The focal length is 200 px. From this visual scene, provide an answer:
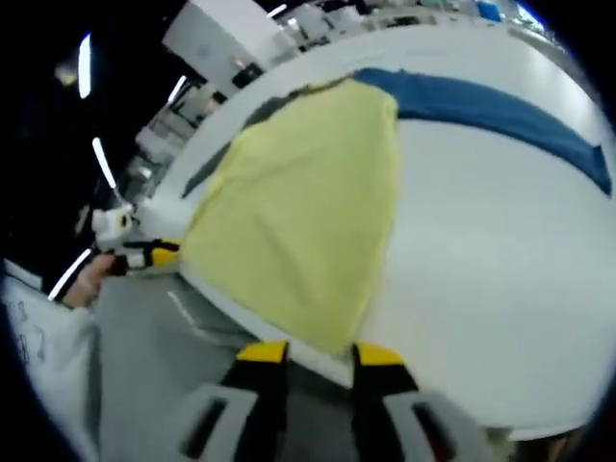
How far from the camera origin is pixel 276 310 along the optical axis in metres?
0.161

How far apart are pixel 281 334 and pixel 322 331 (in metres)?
0.038

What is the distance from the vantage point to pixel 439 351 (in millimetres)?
92

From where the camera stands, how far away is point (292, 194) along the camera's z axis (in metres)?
0.208

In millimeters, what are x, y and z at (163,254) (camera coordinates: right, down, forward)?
(-271, 10, 280)

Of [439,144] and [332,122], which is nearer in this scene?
[439,144]

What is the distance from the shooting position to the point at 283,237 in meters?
0.189

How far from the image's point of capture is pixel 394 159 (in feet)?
0.510

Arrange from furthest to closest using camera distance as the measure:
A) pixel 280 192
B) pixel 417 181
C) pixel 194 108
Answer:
pixel 194 108
pixel 280 192
pixel 417 181

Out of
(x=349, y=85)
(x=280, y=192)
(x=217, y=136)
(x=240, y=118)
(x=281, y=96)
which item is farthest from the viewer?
(x=217, y=136)

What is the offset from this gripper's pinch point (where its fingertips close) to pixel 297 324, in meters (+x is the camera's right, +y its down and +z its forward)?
(-0.026, 0.003, 0.018)

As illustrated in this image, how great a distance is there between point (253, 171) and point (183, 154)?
124.5 cm

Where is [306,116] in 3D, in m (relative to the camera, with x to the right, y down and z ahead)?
(-0.017, -0.213, 0.276)

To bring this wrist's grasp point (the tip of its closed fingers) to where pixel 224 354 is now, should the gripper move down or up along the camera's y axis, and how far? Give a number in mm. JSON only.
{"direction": "down", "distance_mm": 53}

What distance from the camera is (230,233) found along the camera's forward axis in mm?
245

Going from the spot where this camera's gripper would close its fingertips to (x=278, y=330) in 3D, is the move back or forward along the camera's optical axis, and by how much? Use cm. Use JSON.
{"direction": "forward", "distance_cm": 2.5}

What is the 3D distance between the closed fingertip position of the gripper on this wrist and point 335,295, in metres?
0.025

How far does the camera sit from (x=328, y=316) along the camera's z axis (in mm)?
135

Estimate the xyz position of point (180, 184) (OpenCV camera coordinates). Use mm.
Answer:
(-514, -243, 606)

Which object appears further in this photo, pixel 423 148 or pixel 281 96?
pixel 281 96

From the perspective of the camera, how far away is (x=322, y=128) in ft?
0.772

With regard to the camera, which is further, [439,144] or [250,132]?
[250,132]

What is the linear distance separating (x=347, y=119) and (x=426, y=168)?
5.25 inches

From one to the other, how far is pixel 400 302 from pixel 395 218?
0.199 feet

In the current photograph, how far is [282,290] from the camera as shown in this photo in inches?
6.54

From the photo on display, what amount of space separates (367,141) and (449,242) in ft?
0.433

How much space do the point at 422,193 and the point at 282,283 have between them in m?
0.135
